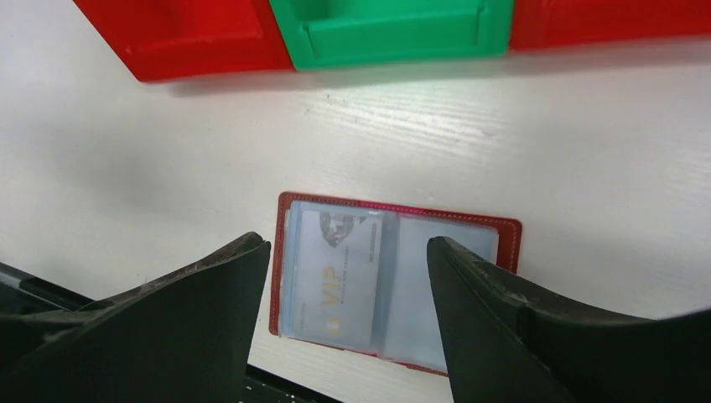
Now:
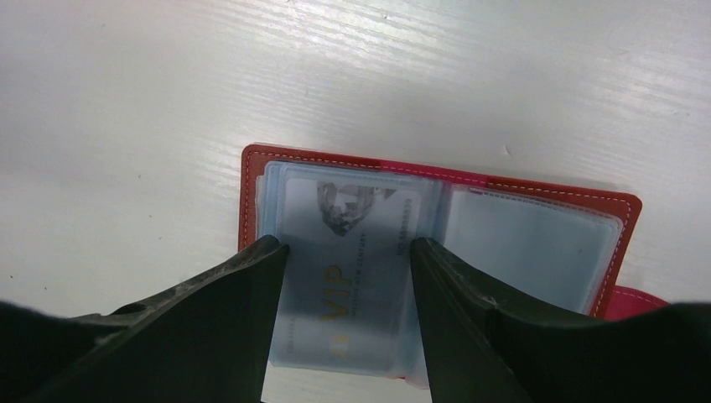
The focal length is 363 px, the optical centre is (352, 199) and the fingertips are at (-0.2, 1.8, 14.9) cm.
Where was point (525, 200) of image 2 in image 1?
[445, 222]
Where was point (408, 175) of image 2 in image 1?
[374, 209]
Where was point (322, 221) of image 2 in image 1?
[322, 237]
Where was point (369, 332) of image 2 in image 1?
[353, 316]
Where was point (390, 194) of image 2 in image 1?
[363, 220]
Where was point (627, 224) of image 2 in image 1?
[515, 237]
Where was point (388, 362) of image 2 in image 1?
[366, 340]
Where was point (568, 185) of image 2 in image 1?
[473, 213]
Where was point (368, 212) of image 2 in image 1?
[350, 232]
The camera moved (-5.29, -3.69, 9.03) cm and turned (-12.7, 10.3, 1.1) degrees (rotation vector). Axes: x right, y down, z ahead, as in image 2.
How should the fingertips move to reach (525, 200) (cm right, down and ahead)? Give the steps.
Match in image 1: (445, 222)
Lens distortion: small
With the camera's turn undone = (445, 222) rotated by (12.7, -10.3, -1.1) degrees = (378, 140)
Shift in x = 378 - 525 = -147 px
Pixels from centre = 378 - 352 = 26 px
Depth = (focal length * move right - pixels from centre * move ahead) / shift = (363 * (-5.29) - 26 * 9.03) / (-147) = (-1920.27 - 234.78) / (-147) = -2155.05 / (-147) = 14.7 cm
Right of the camera = (x - centre x) * depth / focal length = (525 - 352) * 14.7 / 363 = 7.0 cm
Down from the camera = (y - centre y) * depth / focal length = (200 - 199) * 14.7 / 363 = 0.0 cm
Offset = (right, down, depth) - fingertips = (7.0, 0.0, 14.7) - (-0.2, 1.8, 14.9) = (7.2, -1.8, -0.2) cm
Between the fingers? no
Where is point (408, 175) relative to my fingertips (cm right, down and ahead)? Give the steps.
Match in image 1: (374, 209)
Lens distortion: small
With the camera's turn undone = (374, 209) rotated by (12.7, -10.3, -1.1) degrees = (307, 127)
Shift in x = 307 - 408 = -101 px
Pixels from centre = 307 - 352 = -45 px
Depth = (focal length * move right - pixels from centre * move ahead) / shift = (363 * (-5.29) - (-45) * 9.03) / (-101) = (-1920.27 - (-406.35)) / (-101) = -1513.92 / (-101) = 15.0 cm
Right of the camera = (x - centre x) * depth / focal length = (408 - 352) * 15.0 / 363 = 2.3 cm
Down from the camera = (y - centre y) * depth / focal length = (175 - 199) * 15.0 / 363 = -1.0 cm
Offset = (right, down, depth) - fingertips = (2.3, -1.0, 15.0) - (-0.2, 1.8, 14.9) = (2.5, -2.8, 0.1) cm
Between the fingers? no
